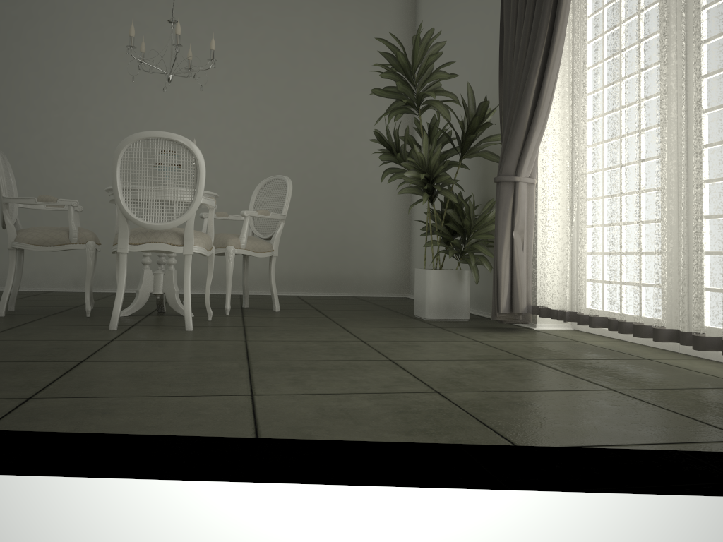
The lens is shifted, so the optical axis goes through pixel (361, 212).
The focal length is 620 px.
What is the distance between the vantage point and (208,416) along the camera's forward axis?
161cm

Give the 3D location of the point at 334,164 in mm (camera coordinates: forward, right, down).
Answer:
(6840, -298, -527)

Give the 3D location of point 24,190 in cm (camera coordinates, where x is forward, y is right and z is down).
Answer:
(620, -335, -21)

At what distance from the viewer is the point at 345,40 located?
696 centimetres

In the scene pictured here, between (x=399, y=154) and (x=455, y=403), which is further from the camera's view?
(x=399, y=154)

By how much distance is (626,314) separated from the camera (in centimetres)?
295

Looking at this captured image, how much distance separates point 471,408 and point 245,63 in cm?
561

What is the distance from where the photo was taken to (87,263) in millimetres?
3923

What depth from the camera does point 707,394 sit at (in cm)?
207

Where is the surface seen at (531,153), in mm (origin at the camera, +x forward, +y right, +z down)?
(3720, 1013, -350)

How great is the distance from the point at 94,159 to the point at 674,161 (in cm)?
548

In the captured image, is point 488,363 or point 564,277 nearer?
point 488,363

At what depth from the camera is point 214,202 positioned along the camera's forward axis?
11.9 feet

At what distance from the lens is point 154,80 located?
6523mm

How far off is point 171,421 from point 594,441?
1032mm

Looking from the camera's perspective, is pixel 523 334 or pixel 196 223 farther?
pixel 196 223

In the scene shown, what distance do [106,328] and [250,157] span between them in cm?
352

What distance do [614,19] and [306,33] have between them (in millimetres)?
4302

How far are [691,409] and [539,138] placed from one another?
6.93 ft

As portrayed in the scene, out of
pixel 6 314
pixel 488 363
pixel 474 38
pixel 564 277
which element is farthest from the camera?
pixel 474 38

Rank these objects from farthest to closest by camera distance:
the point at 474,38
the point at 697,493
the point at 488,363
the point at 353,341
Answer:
the point at 474,38
the point at 353,341
the point at 488,363
the point at 697,493

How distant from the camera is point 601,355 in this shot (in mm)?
2903

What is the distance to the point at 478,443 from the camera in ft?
4.73
